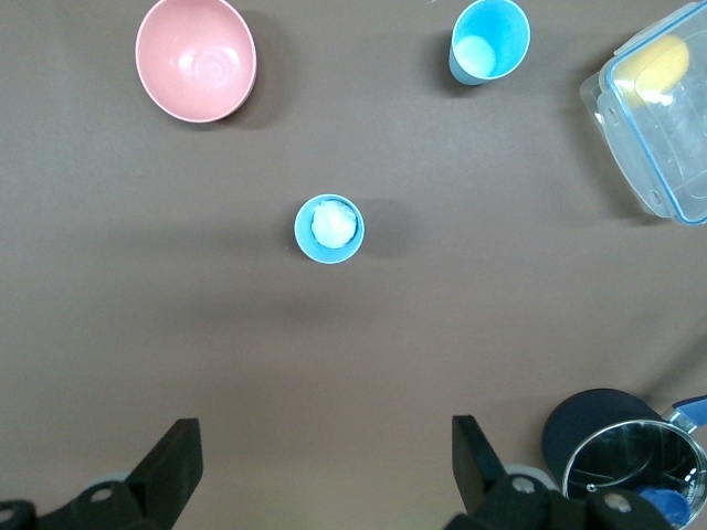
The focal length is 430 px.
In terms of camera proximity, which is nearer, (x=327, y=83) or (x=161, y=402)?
(x=327, y=83)

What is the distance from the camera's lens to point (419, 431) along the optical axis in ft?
1.98

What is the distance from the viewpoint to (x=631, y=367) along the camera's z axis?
0.57 m

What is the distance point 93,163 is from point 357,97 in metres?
0.35

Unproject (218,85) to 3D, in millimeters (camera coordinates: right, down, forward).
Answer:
(-166, -218, 510)

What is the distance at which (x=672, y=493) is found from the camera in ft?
1.61

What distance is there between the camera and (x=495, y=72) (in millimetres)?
478

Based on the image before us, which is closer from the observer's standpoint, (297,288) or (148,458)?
(148,458)

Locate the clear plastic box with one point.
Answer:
(663, 122)

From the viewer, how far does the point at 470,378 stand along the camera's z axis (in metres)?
0.58

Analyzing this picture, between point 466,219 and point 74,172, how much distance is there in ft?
1.67

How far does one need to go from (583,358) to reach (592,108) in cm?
31.8

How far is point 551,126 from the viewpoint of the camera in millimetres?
512

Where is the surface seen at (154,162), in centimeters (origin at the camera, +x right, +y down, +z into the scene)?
(-25.8, -13.3, 54.2)

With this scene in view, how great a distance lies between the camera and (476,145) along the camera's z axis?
20.50 inches

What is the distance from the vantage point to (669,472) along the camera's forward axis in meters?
0.54

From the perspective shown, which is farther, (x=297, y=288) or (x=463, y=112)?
(x=297, y=288)

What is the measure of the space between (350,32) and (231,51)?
142 millimetres
